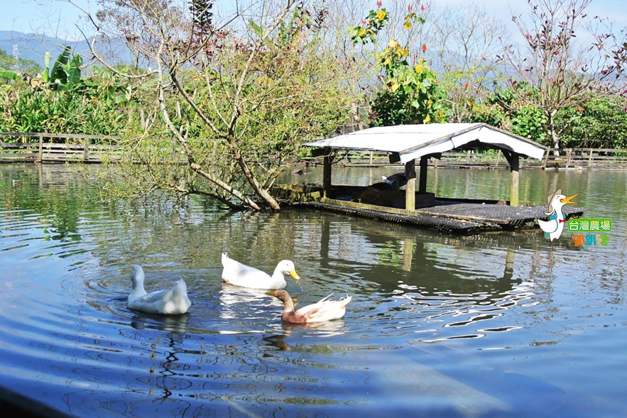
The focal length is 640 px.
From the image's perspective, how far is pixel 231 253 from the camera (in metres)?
11.8

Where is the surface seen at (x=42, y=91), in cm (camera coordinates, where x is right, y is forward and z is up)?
(-1530, 3603, 663)

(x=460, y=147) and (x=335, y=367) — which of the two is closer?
(x=335, y=367)

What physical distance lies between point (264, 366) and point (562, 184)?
2455 cm

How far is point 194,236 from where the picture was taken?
13359 millimetres

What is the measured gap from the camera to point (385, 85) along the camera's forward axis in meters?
30.8

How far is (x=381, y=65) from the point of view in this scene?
2870 centimetres

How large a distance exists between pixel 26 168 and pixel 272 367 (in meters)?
26.6

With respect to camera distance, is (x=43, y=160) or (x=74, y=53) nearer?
(x=74, y=53)

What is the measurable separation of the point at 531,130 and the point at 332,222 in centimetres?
2833

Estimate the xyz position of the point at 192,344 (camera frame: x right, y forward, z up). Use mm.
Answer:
(-1267, 6707, -1421)

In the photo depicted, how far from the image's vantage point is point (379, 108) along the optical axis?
32781mm

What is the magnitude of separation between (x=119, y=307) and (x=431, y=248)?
6.65 metres

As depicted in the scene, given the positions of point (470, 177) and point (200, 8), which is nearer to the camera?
point (200, 8)

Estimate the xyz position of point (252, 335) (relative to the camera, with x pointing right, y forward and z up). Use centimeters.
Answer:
(-68, 707, -140)

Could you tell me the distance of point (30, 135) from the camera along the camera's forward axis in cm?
3309

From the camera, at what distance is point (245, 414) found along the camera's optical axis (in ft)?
16.6

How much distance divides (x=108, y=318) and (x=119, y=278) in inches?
84.9

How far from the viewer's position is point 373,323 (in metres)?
7.59

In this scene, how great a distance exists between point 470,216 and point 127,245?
24.5 ft

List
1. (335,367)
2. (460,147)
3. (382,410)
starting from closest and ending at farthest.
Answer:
1. (382,410)
2. (335,367)
3. (460,147)

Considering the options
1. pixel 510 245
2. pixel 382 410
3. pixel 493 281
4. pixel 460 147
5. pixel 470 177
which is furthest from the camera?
pixel 470 177

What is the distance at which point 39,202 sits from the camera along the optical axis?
1773 centimetres
